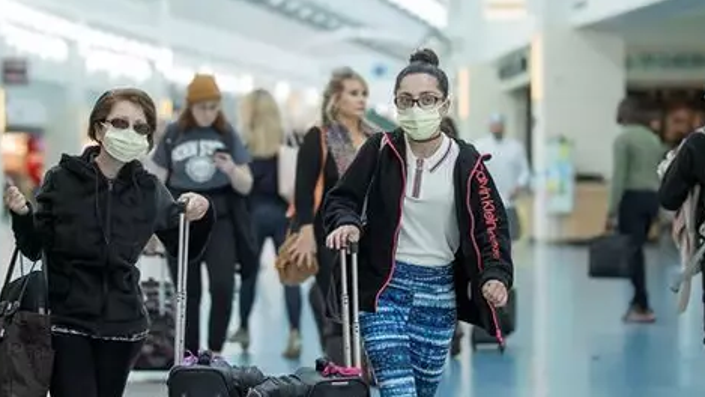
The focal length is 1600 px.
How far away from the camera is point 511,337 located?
10.9m

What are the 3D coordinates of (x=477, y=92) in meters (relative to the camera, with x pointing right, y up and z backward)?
(2.68, 2.28, -34.30)

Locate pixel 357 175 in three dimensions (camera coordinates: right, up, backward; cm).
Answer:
(1, 7, -478)

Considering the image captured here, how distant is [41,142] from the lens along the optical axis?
45173 mm

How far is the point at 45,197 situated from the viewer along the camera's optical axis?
4.74 m

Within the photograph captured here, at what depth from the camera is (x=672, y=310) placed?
1265 centimetres

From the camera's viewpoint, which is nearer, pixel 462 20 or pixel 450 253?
pixel 450 253

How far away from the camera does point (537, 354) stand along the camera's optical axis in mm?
9833

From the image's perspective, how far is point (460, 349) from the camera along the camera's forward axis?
10.0 metres

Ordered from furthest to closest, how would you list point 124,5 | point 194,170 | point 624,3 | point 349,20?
point 349,20 > point 124,5 > point 624,3 > point 194,170

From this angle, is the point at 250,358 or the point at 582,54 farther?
the point at 582,54

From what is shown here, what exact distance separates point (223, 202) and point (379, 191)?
3.79 metres

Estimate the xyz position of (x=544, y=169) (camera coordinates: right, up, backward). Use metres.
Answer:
(2.92, 0.45, -24.24)

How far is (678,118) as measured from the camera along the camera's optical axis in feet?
36.1

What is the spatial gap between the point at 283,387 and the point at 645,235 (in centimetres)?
742

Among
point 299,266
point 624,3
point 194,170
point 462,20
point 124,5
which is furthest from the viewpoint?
point 124,5

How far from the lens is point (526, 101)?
33978 mm

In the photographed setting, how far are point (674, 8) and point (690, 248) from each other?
15.0m

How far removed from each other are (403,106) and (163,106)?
4807cm

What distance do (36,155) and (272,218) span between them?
35.3 metres

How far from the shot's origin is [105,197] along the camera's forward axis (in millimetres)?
4786

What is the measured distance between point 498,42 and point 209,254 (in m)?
24.4

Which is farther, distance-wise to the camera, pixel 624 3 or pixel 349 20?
pixel 349 20
